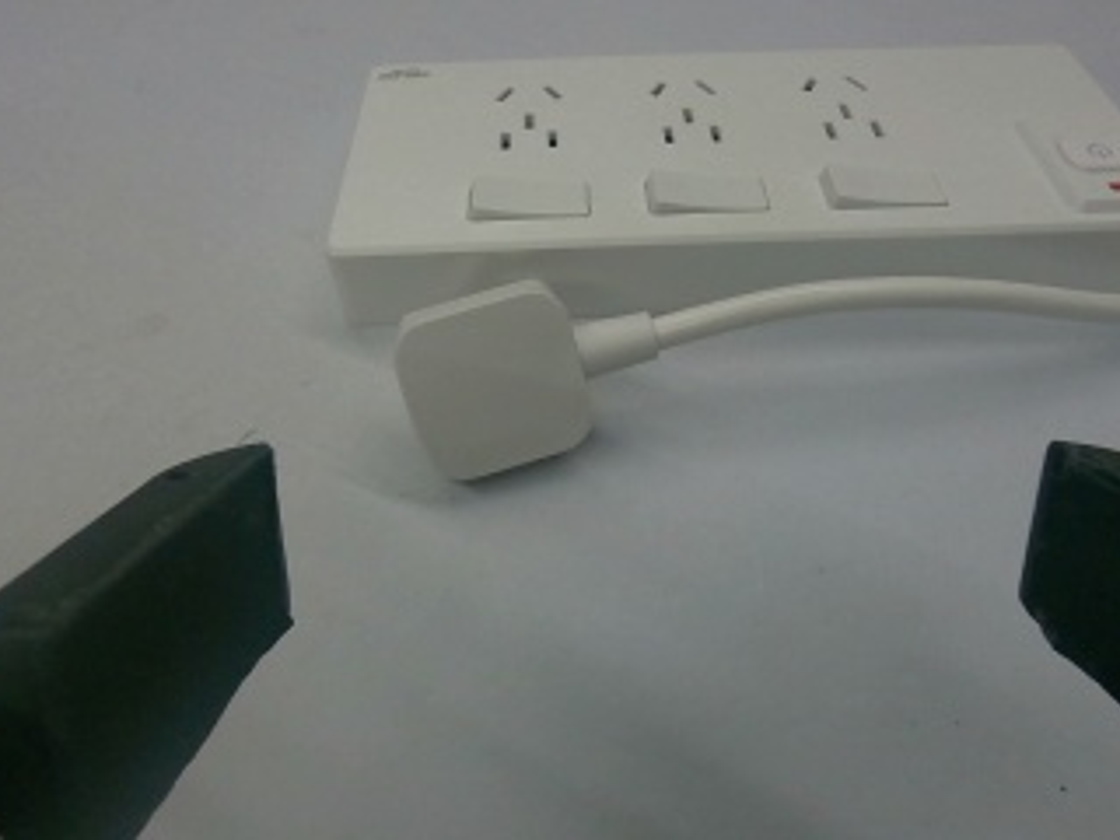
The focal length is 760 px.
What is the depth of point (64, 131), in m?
0.255
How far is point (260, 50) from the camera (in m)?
0.287
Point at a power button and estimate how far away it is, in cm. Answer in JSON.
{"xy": [1093, 152], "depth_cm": 19.4}
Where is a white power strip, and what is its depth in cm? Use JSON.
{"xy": [677, 183], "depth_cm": 18.9}
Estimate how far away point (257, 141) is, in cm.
24.9
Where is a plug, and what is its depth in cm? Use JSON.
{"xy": [495, 358], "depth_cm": 15.1}
